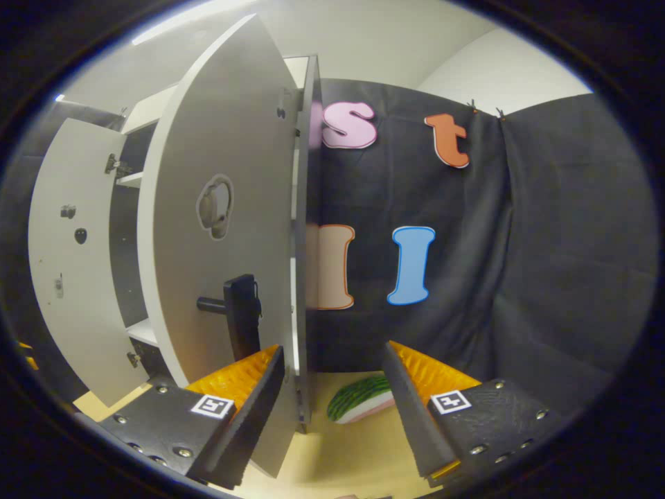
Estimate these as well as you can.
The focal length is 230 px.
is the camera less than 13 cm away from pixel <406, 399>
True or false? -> true
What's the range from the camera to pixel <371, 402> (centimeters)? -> 50.6 cm
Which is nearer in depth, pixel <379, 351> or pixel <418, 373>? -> pixel <418, 373>
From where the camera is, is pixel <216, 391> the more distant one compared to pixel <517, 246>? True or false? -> false
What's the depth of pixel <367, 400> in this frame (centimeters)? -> 50.6 cm
